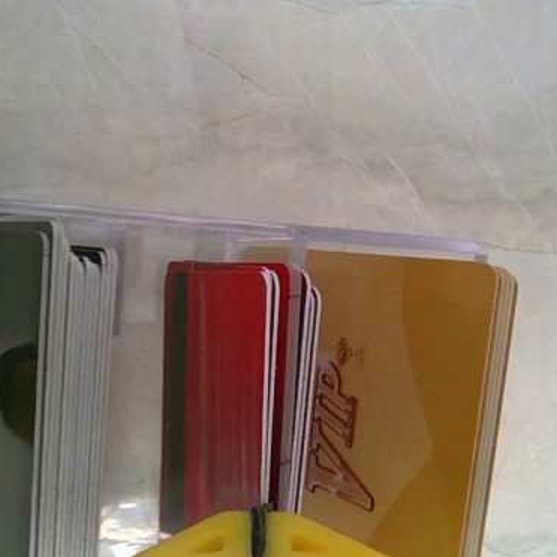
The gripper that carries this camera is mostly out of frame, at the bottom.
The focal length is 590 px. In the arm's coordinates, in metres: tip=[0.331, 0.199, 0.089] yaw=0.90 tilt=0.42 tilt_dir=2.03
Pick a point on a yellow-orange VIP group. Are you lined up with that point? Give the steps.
Yellow-orange VIP group: pixel (406, 399)
Going straight down, the gripper lands at: (244, 513)
Gap right in the picture ≈ 0.030 m
Gap up in the picture ≈ 0.020 m
Picture right, in the arm's axes = (cos(yaw), sin(yaw)) = (cos(0.90), sin(0.90)) = (0.622, 0.783)
Picture up, in the arm's axes = (-sin(yaw), cos(yaw)) = (-0.783, 0.622)
Move = gap right × picture right + gap up × picture up = 0.030 × (0.622, 0.783) + 0.020 × (-0.783, 0.622) = (0.003, 0.036) m
Goal = tip + move = (0.331, 0.199) + (0.003, 0.036) = (0.334, 0.235) m
Distance to move = √(0.003² + 0.036²) = 0.036 m
Lined up (within 0.02 m)? 0.036 ≥ 0.02, so no
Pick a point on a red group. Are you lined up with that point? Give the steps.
Red group: pixel (219, 399)
Going straight down, the gripper lands at: (244, 513)
Gap right in the picture ≈ -0.003 m
Gap up in the picture ≈ 0.020 m
Picture right, in the arm's axes = (cos(yaw), sin(yaw)) = (cos(0.90), sin(0.90)) = (0.622, 0.783)
Picture up, in the arm's axes = (-sin(yaw), cos(yaw)) = (-0.783, 0.622)
Move = gap right × picture right + gap up × picture up = -0.003 × (0.622, 0.783) + 0.020 × (-0.783, 0.622) = (-0.018, 0.010) m
Goal = tip + move = (0.331, 0.199) + (-0.018, 0.010) = (0.313, 0.209) m
Distance to move = √((-0.018)² + 0.010²) = 0.021 m
Lined up (within 0.02 m)? 0.021 ≥ 0.02, so no
